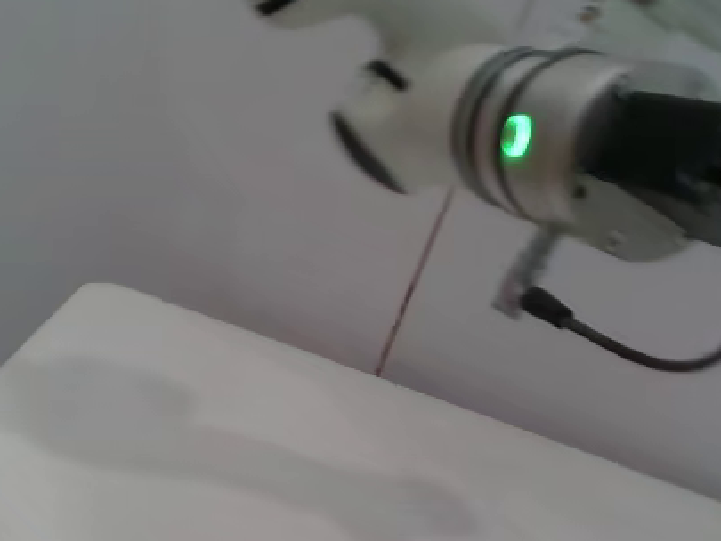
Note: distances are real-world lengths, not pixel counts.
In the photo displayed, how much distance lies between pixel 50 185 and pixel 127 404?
219 millimetres

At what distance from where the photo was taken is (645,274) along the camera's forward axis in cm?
74.5

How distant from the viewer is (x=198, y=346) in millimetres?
707

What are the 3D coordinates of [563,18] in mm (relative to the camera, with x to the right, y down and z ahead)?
(131, -162, 698)

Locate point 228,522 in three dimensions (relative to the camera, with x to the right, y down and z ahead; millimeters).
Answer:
(-64, 123, 528)

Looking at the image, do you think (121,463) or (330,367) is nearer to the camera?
(121,463)

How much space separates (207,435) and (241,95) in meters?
0.24

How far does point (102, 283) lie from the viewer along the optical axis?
747 mm

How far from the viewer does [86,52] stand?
72.6 centimetres

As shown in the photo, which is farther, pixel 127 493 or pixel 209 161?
pixel 209 161

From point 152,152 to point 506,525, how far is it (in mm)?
343

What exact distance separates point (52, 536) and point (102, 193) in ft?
1.10

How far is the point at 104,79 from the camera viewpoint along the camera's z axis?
2.396 ft

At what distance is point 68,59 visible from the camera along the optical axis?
728 mm

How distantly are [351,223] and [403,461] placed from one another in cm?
17.6

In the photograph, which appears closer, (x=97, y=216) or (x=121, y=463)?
(x=121, y=463)

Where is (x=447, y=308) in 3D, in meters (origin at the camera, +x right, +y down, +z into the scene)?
(0.062, 0.027, 0.763)

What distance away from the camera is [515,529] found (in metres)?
0.64

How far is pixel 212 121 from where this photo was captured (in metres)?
0.73

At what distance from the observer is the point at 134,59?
2.381 feet

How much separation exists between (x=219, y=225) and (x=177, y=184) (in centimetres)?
4.0
